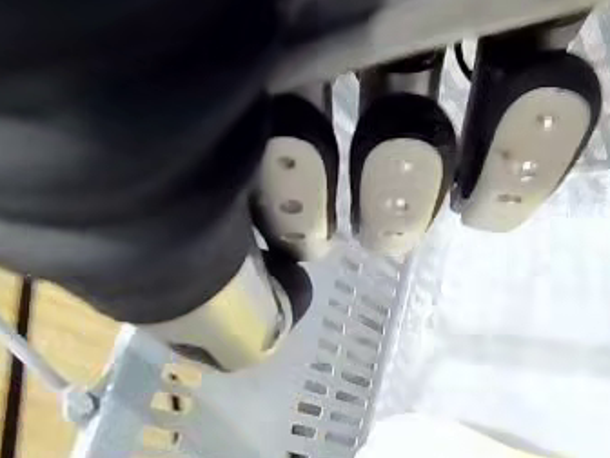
the surface at (x=193, y=242) → the surface at (x=231, y=333) length (centimetres) = 3.5
Euclidean the surface at (x=543, y=238)–the surface at (x=102, y=237) (centimetres) = 30.9
distance from camera to the surface at (x=102, y=237) (centimetres) = 7.3
farther target (the surface at (x=231, y=333), the surface at (x=569, y=209)) = surface at (x=569, y=209)
the surface at (x=193, y=242) camera distance (centimetres) = 7.8
the surface at (x=434, y=313) depth value (centimetres) = 35.9
measured depth of the surface at (x=59, y=115) (centimetres) = 5.7
measured depth of the surface at (x=543, y=238) (centimetres) = 33.1
